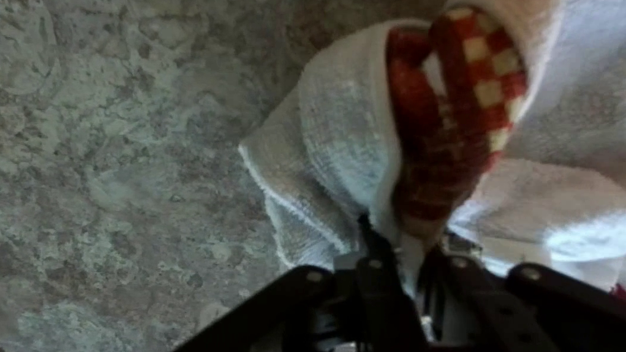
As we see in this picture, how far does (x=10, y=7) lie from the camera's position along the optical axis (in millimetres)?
181

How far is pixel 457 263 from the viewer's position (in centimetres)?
12.6

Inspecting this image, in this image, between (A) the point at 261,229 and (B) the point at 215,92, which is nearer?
(B) the point at 215,92

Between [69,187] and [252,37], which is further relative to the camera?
[69,187]

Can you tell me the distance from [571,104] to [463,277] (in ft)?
0.299

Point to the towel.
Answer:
(344,111)

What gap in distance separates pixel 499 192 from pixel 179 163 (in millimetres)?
140

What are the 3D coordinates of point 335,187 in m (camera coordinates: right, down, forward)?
(0.008, 0.004, 0.154)

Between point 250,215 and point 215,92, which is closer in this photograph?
point 215,92

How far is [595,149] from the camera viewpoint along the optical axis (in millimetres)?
166

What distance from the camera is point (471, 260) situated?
130 mm

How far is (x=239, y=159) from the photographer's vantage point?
200 millimetres

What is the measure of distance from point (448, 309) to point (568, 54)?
10.4 cm

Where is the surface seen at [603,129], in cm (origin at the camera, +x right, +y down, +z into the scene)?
(10.9, -1.8, 16.3)

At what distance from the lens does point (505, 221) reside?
16.4 cm

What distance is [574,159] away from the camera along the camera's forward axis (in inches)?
6.67

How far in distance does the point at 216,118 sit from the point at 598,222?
15.6 cm

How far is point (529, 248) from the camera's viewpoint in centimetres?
16.4
